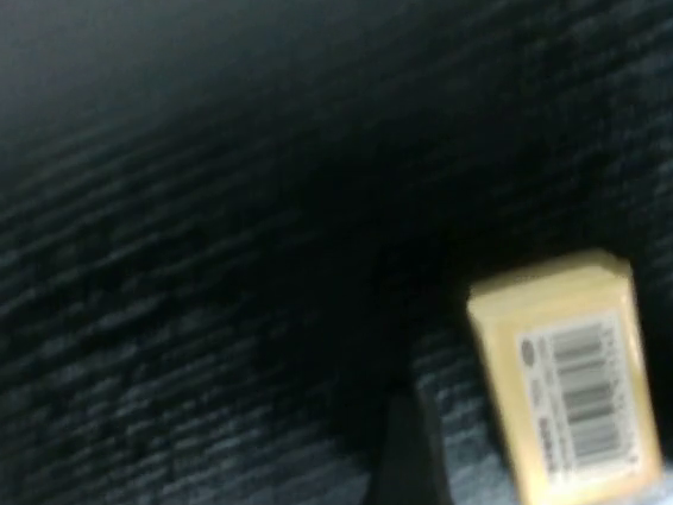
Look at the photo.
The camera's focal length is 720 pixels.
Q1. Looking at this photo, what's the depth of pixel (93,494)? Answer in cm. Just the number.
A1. 13.6

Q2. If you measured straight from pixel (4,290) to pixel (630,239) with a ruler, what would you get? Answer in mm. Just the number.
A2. 113

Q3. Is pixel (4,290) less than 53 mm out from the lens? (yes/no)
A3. No.

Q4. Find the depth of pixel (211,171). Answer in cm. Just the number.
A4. 12.7

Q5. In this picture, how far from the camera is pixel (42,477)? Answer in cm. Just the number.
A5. 13.5

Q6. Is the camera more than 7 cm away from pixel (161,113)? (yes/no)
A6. Yes.

